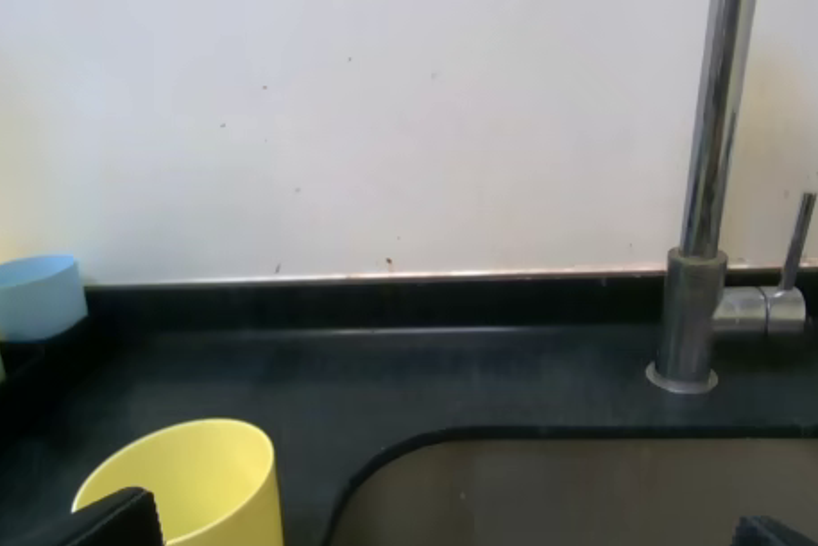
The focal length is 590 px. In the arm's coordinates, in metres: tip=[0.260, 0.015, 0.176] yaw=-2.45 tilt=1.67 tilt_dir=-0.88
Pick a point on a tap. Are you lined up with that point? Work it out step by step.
Tap: pixel (706, 307)
Spot straight below the gripper: below the picture
Offset right in the picture: about 0.137 m
Offset up in the picture: about 0.272 m
Picture right, in the arm's axes = (cos(yaw), sin(yaw)) = (cos(-2.45), sin(-2.45)) = (-0.770, -0.638)
Picture up, in the arm's axes = (-sin(yaw), cos(yaw)) = (0.638, -0.770)
Move = offset right * picture right + offset up * picture up = 0.137 * (-0.770, -0.638) + 0.272 * (0.638, -0.770) = (0.068, -0.297) m
Goal = tip + move = (0.260, 0.015) + (0.068, -0.297) = (0.328, -0.282) m
Length of the move = sqrt(0.068^2 + (-0.297)^2) = 0.305 m
Lined up (within 0.02 m)? 0.305 >= 0.02, so no
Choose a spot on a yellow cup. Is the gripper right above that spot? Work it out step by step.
Yellow cup: pixel (201, 462)
Spot straight below the gripper: below the picture
Offset right in the picture: about -0.129 m
Offset up in the picture: about 0.120 m
Picture right, in the arm's axes = (cos(yaw), sin(yaw)) = (cos(-2.45), sin(-2.45)) = (-0.770, -0.638)
Picture up, in the arm's axes = (-sin(yaw), cos(yaw)) = (0.638, -0.770)
Move = offset right * picture right + offset up * picture up = -0.129 * (-0.770, -0.638) + 0.120 * (0.638, -0.770) = (0.176, -0.010) m
Goal = tip + move = (0.260, 0.015) + (0.176, -0.010) = (0.436, 0.005) m
Length of the move = sqrt(0.176^2 + (-0.010)^2) = 0.176 m
Lined up (within 0.02 m)? 0.176 >= 0.02, so no
